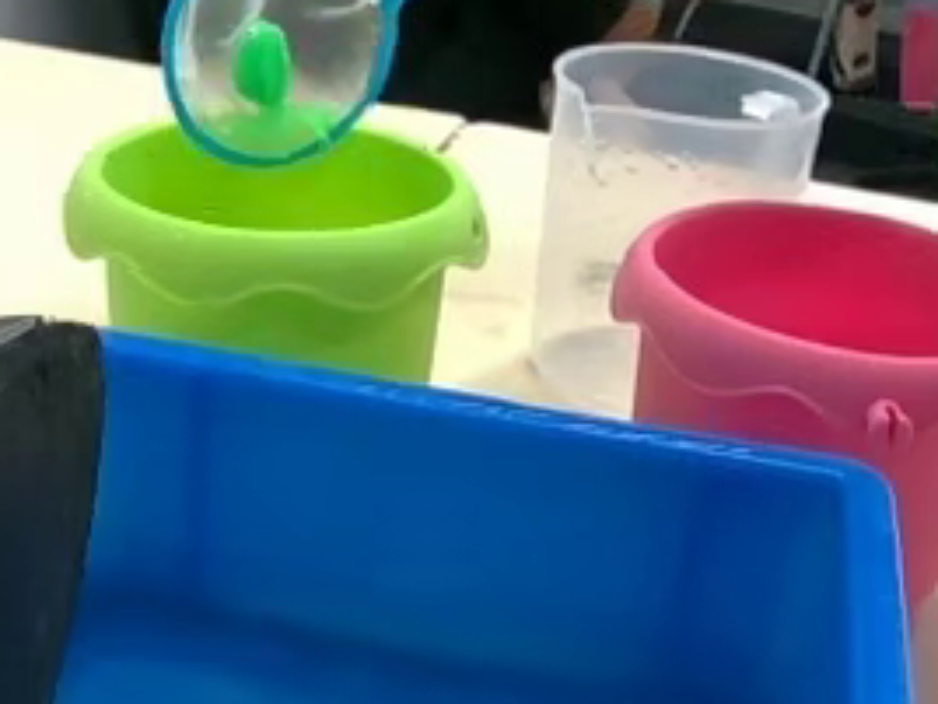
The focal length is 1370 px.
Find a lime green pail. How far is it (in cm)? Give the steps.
Location: (316, 260)
Edges: (67, 196), (445, 267)
Span in pixels = sqrt((445 - 67)^2 + (267 - 196)^2) = 385 px
Physical span: about 9.8 cm
Distance = focal length * physical span / span in pixels = 1370 * 9.8 / 385 = 34.9 cm
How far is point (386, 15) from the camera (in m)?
0.364
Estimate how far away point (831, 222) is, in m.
0.341
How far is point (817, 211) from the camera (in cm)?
34.2
